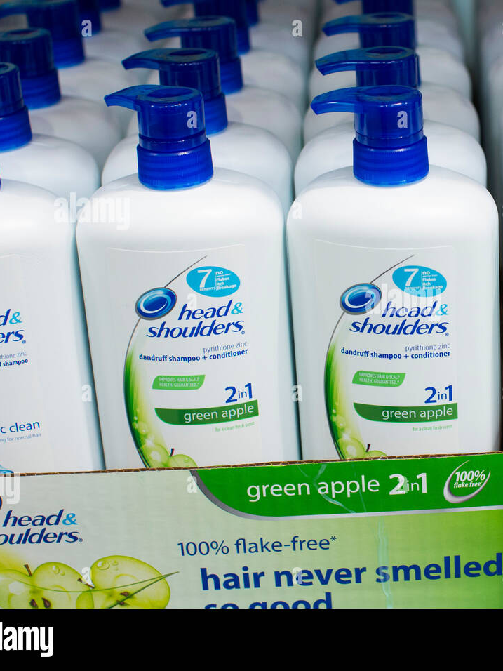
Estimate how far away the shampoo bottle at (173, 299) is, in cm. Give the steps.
Edge pixels: (166, 85), (190, 467)
True span ≈ 31.0 cm
Span in the image = √((190 - 166)² + (467 - 85)²) = 383 px
Focal length ≈ 1030 px
Depth = focal length · true span / span in the image = 1030 · 31.0 / 383 = 83.4 cm
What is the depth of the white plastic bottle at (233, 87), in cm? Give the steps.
Edge pixels: (155, 24), (295, 161)
True span ≈ 20.4 cm
Span in the image = √((295 - 155)² + (161 - 24)²) = 196 px
Depth = focal length · true span / span in the image = 1030 · 20.4 / 196 = 107.2 cm
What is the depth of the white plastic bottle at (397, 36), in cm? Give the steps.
Edge pixels: (311, 76), (470, 79)
True span ≈ 17.8 cm
Span in the image = √((470 - 311)² + (79 - 76)²) = 159 px
Depth = focal length · true span / span in the image = 1030 · 17.8 / 159 = 115.3 cm
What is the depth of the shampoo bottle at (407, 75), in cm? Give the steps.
Edge pixels: (305, 117), (477, 116)
True span ≈ 16.5 cm
Span in the image = √((477 - 305)² + (117 - 116)²) = 172 px
Depth = focal length · true span / span in the image = 1030 · 16.5 / 172 = 98.8 cm
